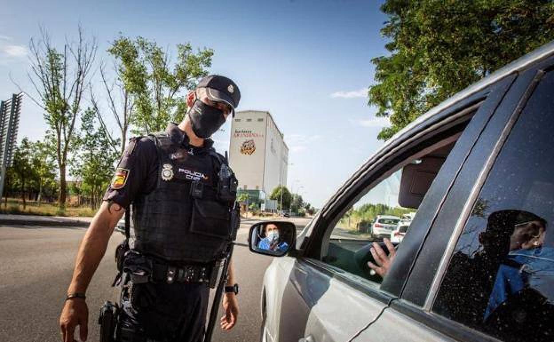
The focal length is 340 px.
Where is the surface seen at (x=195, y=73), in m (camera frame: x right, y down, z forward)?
(-5.41, -6.47, 22.36)

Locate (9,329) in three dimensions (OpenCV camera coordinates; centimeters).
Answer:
(-244, 144, 308)

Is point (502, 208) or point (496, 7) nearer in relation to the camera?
point (502, 208)

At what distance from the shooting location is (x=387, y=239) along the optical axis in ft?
5.57

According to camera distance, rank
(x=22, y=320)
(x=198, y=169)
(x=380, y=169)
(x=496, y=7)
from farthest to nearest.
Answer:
(x=496, y=7) → (x=22, y=320) → (x=198, y=169) → (x=380, y=169)

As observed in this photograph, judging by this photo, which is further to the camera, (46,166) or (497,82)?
(46,166)

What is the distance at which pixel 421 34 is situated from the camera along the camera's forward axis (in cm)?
905

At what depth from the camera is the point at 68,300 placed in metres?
1.57

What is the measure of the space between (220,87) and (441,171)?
6.05ft

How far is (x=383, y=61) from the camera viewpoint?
1265 cm

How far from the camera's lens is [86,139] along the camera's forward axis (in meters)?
21.3

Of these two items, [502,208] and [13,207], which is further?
[13,207]

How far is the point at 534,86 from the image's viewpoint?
74 cm

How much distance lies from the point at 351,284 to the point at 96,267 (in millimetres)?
1306

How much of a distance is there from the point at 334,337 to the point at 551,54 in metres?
0.89

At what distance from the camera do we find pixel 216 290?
2.05 metres

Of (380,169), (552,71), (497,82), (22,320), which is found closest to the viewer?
(552,71)

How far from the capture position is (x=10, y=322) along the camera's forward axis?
3.23m

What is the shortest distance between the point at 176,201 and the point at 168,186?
3.9 inches

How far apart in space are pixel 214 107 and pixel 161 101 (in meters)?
20.9

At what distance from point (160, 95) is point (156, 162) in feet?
70.7

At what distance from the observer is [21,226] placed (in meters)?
11.9

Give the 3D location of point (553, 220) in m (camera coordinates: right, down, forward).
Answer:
(0.52, 0.09, 0.63)
